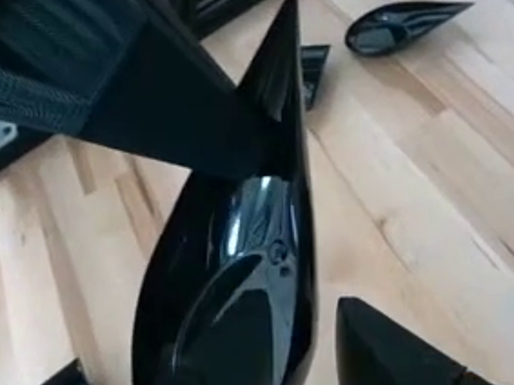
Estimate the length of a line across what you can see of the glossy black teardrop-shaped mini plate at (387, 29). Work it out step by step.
Physical span ≈ 7.4 cm
Edges: (349, 48), (442, 2)
Span in the image = √((442 − 349)² + (48 − 2)²) = 104 px
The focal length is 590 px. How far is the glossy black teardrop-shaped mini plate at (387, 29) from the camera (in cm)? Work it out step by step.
Depth = focal length × physical span / span in the image = 590 × 7.4 / 104 = 42.0 cm
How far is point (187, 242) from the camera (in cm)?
13.2
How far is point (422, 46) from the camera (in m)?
0.438
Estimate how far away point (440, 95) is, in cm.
40.8
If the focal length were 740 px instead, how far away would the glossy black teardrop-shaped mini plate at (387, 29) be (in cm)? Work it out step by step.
Depth = focal length × physical span / span in the image = 740 × 7.4 / 104 = 52.7 cm
